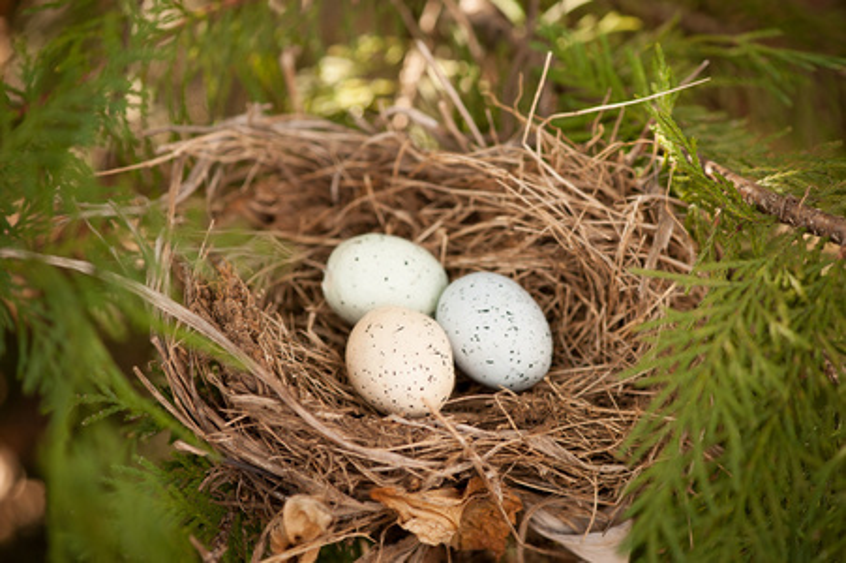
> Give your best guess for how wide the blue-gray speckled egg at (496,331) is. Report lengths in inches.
0.9 inches
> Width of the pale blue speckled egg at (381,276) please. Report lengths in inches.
0.7 inches
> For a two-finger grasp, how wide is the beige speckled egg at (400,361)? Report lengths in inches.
0.9 inches
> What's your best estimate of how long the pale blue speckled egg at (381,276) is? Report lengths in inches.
1.1 inches
